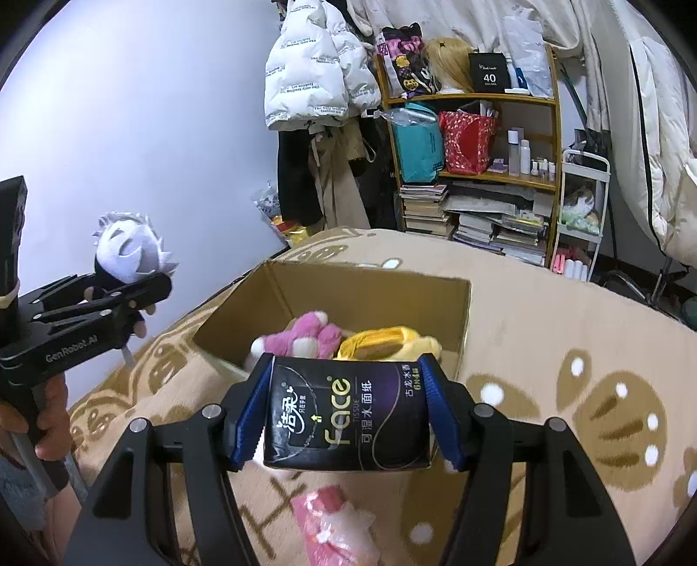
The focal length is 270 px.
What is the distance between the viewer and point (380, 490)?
7.60 inches

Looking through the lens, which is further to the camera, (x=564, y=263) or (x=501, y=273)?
(x=564, y=263)

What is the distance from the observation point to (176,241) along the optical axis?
1.022m

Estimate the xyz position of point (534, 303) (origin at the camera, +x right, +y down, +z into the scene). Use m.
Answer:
(0.277, 0.022, 0.328)

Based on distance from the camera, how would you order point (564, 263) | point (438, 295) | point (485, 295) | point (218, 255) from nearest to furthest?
1. point (438, 295)
2. point (485, 295)
3. point (564, 263)
4. point (218, 255)

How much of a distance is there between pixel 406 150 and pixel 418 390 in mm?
1036

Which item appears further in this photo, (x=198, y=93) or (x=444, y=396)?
(x=198, y=93)

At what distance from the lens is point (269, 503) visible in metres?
0.192

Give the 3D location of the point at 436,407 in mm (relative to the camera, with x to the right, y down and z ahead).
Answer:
(31, 42, 85)

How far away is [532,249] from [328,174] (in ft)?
3.066

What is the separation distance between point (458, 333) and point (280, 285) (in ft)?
0.741

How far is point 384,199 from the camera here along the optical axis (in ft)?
4.023

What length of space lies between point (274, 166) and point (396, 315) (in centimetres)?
122.7

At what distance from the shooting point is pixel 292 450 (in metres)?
0.081

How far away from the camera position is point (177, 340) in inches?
16.26

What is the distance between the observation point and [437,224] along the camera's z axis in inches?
43.13

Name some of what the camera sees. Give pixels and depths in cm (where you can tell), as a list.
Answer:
- beige patterned blanket (566, 348): 25.0 cm
- pink plastic packet (335, 523)
- black tissue pack (348, 413): 9.2 cm
- box (453, 296): 23.7 cm
- yellow plush (384, 343): 23.3 cm

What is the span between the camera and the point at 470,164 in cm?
87.1
